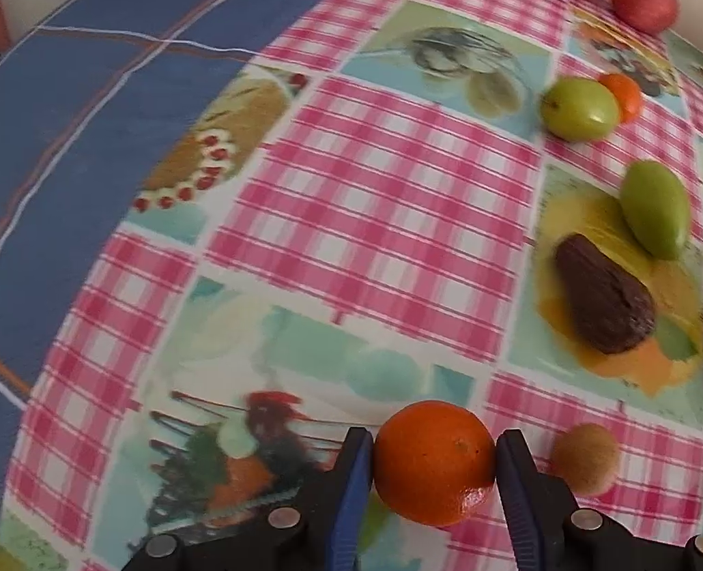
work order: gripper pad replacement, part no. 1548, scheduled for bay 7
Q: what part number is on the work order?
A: the part number is 1548.
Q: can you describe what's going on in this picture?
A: a dark two-fingered gripper is at the bottom, with a round orange fruit between its fingers. several other fruits, some green and some brown, are spread out on a pink and white checked tablecloth with food pictures printed on it. a blue fabric with pale and reddish lines shows at the upper left.
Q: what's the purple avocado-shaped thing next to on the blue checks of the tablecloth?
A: the checks on the tablecloth are actually pink and white, not blue.
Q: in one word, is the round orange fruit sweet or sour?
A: unknown
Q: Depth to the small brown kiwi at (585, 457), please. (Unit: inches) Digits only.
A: 4.5
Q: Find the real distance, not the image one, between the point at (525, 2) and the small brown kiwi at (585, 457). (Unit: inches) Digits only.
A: 13.5
